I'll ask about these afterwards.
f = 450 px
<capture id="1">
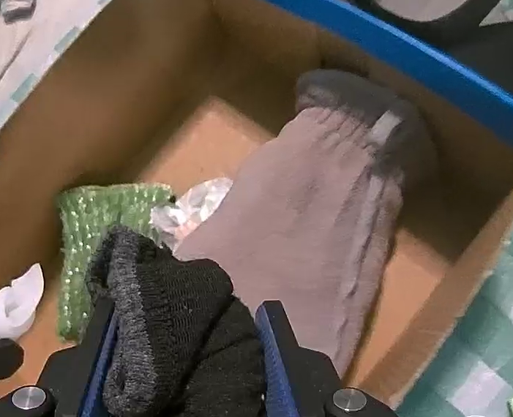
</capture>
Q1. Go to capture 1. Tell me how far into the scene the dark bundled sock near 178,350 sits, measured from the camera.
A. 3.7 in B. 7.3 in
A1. A.

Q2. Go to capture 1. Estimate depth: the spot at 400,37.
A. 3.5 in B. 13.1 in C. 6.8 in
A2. C.

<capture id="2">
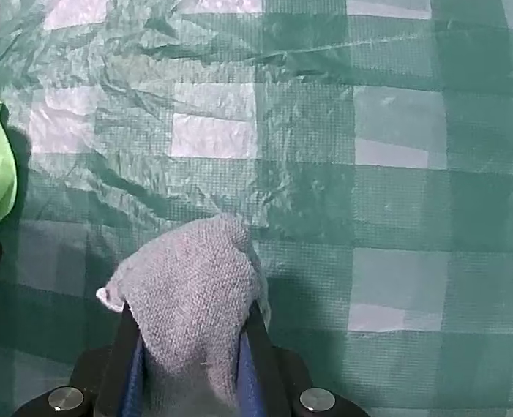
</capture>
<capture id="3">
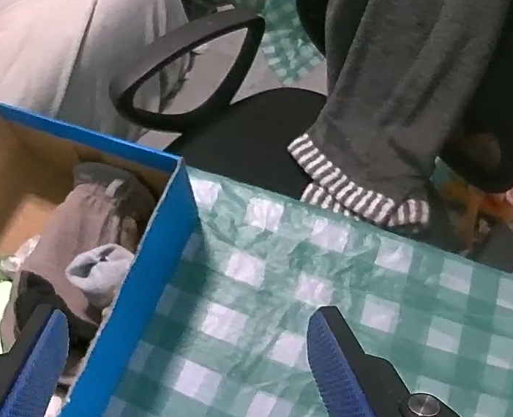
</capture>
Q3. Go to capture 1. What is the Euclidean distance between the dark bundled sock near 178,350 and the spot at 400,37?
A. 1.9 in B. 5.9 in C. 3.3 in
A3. B.

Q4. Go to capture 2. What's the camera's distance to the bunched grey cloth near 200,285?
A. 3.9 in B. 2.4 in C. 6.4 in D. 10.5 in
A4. A.

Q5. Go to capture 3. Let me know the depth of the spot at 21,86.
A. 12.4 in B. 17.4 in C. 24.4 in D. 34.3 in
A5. D.

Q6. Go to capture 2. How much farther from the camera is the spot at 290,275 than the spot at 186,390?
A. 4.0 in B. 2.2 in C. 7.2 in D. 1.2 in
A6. B.

